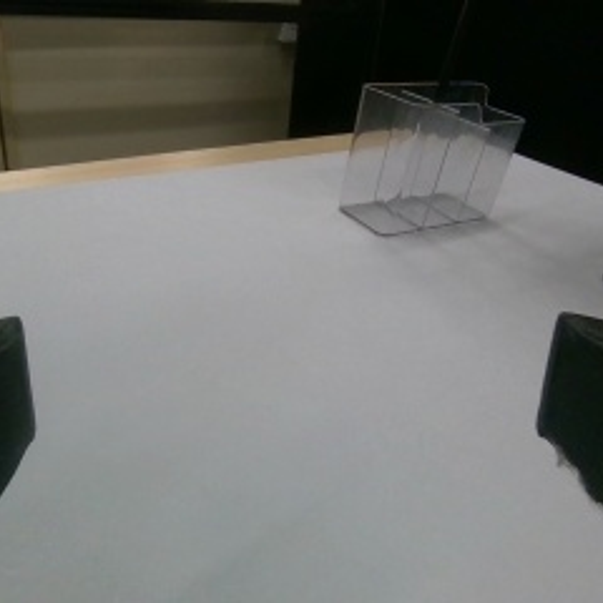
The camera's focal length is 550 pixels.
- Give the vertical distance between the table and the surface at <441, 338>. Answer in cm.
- 0.0 cm.
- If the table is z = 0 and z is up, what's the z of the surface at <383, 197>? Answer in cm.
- 2.8 cm.
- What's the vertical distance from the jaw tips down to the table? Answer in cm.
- 11.1 cm.
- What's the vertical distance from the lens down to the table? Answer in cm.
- 17.9 cm.
